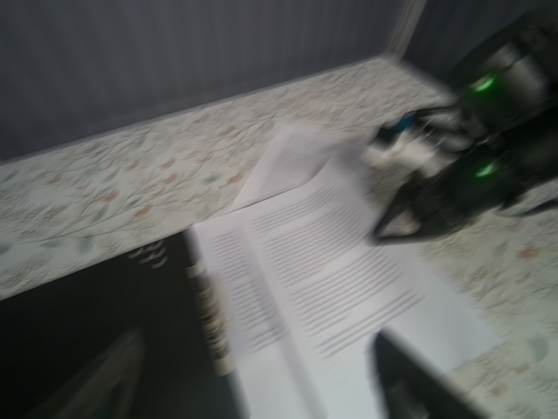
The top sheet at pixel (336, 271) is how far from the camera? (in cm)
That's 34.2 cm.
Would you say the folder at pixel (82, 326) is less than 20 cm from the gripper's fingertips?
no
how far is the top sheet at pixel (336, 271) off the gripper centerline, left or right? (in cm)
12.3 cm to the right or so.
